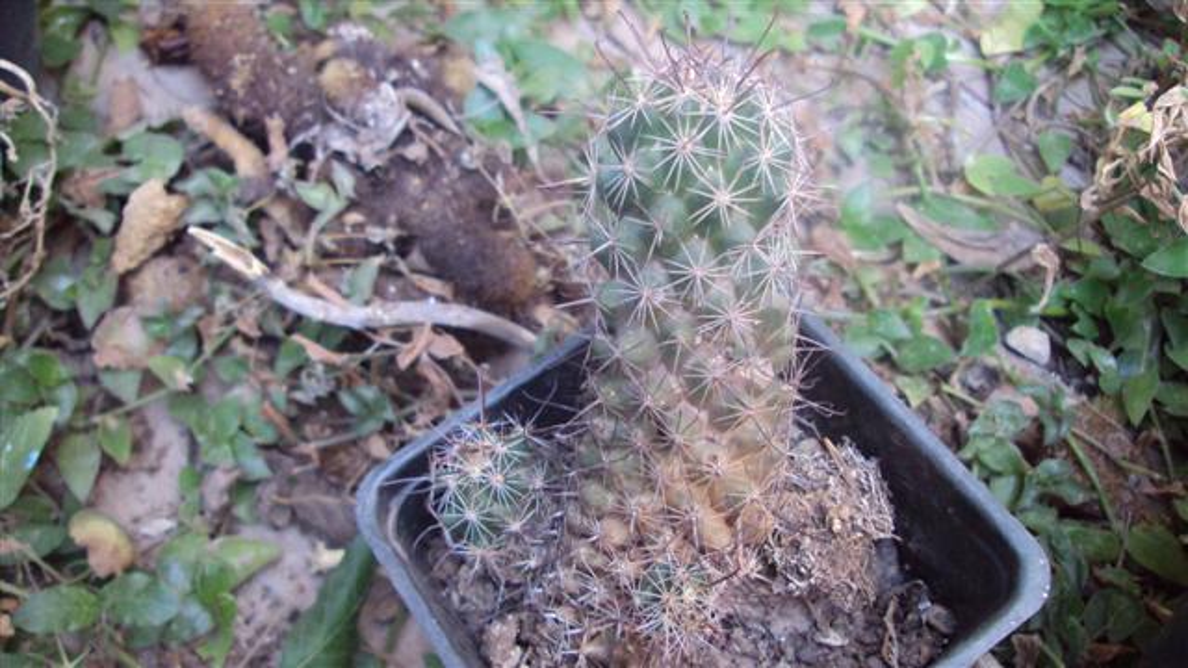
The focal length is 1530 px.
**Let me know whether the cactus at pixel (697,286) exceeds 1 cm in width. Yes or no?**
yes

**What's the grasp width for the small cactus pup at pixel (494,498)?**
2.2 cm

**length the cactus at pixel (697,286) please**
8.0 cm

**Find the depth of the small cactus pup at pixel (494,498).**
27.3 cm

**Estimate the actual length of the wooden stick at pixel (361,312).**
8.0 cm

